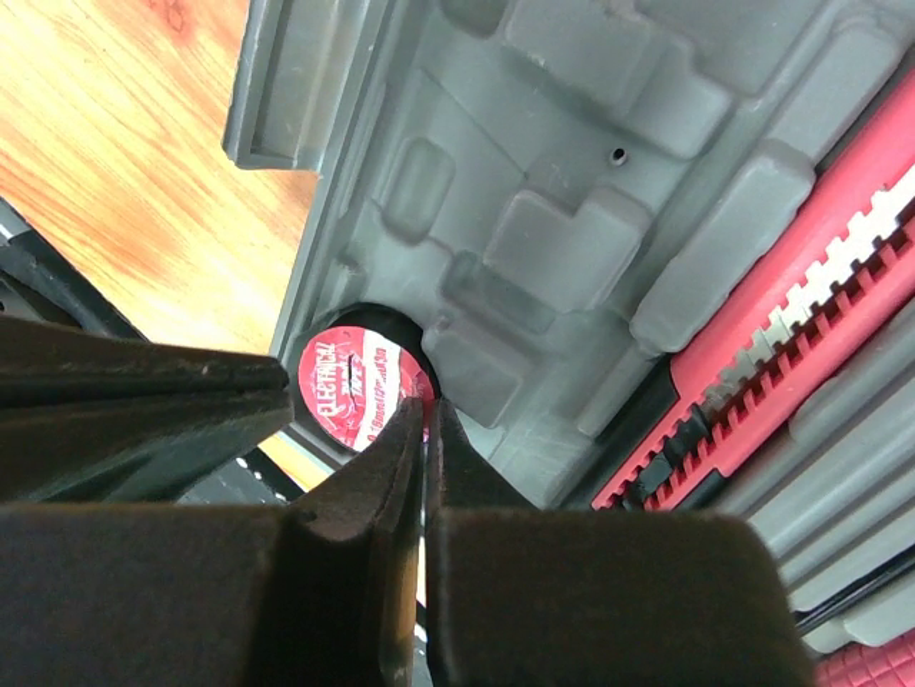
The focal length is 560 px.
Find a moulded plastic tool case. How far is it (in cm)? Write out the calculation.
Pixel: (561, 179)
Opposite edges: (283, 305), (901, 305)
Size in pixels = 901 − 283 = 618 px
Real size ≈ 13.5 cm
Depth = focal length × real size ÷ size in pixels = 560 × 13.5 ÷ 618 = 12.2 cm
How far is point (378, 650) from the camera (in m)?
0.065
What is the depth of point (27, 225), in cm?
22.6
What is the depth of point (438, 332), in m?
0.141
